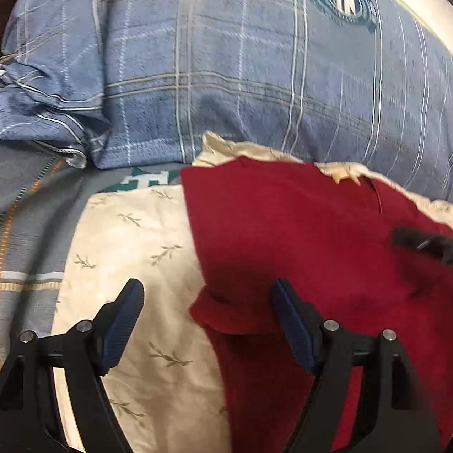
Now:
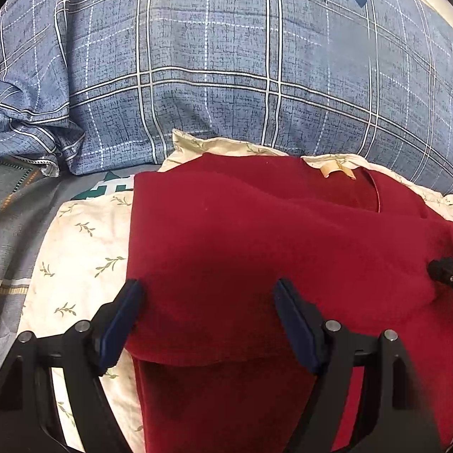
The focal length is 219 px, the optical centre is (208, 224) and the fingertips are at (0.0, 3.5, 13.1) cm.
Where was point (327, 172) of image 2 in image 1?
[337, 179]
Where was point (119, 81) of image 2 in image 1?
[156, 79]
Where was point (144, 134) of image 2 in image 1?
[175, 133]
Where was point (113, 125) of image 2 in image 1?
[145, 122]
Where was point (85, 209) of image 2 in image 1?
[121, 201]
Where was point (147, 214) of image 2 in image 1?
[201, 205]
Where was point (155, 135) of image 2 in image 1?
[185, 135]
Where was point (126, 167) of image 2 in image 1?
[154, 164]
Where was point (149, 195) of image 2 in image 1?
[200, 188]
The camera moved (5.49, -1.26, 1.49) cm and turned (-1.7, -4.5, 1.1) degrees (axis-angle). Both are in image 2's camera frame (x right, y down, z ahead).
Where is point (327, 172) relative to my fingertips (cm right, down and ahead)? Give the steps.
Match in image 1: (337, 179)
Lens distortion: too large to triangulate
Depth by eye ≈ 22.0 cm
Right of the camera ≈ 13.6 cm
Down from the camera ≈ -6.0 cm
Offset = (right, down, depth) − fingertips = (13.6, -6.0, 22.0) − (0.0, 3.5, 13.1) = (13.6, -9.5, 8.9) cm
Between the fingers? no
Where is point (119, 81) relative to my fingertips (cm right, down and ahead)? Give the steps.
Match in image 1: (156, 79)
Lens distortion: too large to triangulate
Depth by eye ≈ 19.8 cm
Right of the camera ≈ -10.3 cm
Down from the camera ≈ -16.6 cm
Offset = (right, down, depth) − fingertips = (-10.3, -16.6, 19.8) − (0.0, 3.5, 13.1) = (-10.3, -20.1, 6.7) cm
Between the fingers? no
